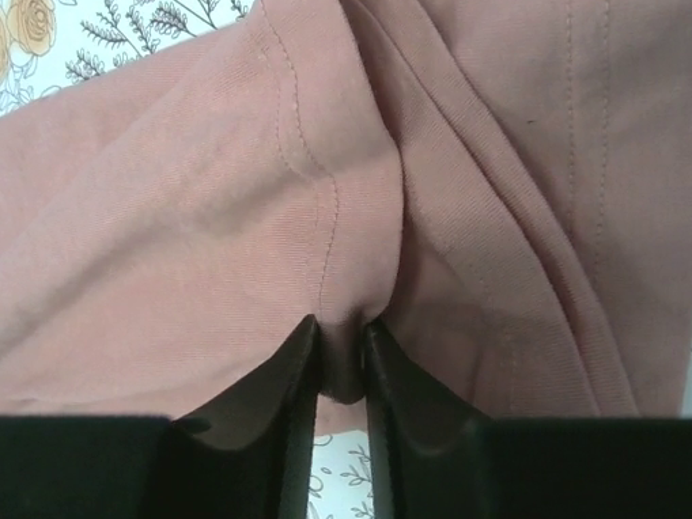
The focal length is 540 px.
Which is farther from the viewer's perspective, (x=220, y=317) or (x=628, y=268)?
(x=220, y=317)

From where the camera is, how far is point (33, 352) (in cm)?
20.4

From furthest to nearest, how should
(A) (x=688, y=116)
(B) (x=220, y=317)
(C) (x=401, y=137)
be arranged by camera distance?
(B) (x=220, y=317), (C) (x=401, y=137), (A) (x=688, y=116)

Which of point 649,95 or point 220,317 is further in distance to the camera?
point 220,317

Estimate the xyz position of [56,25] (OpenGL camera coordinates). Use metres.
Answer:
(-0.112, 0.091, -0.205)

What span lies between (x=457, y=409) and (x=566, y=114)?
0.068 meters

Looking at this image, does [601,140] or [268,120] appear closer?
[601,140]

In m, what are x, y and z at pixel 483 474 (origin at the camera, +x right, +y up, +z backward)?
(0.009, -0.015, -0.036)

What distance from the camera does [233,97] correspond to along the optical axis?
13.6 cm

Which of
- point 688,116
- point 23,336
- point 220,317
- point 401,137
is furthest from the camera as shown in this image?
point 23,336

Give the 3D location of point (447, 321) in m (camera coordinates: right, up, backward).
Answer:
(0.026, -0.016, -0.135)

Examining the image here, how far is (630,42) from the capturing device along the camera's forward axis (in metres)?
0.101

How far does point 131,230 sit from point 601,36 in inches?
5.16

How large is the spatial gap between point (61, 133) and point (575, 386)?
19.0cm

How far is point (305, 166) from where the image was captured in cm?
13.2

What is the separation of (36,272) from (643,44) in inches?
7.28

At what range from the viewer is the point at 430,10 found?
12.2cm

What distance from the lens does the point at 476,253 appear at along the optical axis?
0.398 feet

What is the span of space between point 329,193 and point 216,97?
4.0 centimetres

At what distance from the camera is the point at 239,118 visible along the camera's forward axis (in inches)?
5.34

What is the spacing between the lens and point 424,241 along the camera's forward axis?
0.129 meters

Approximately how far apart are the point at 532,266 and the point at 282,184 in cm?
6.4

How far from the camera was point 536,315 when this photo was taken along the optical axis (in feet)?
0.393
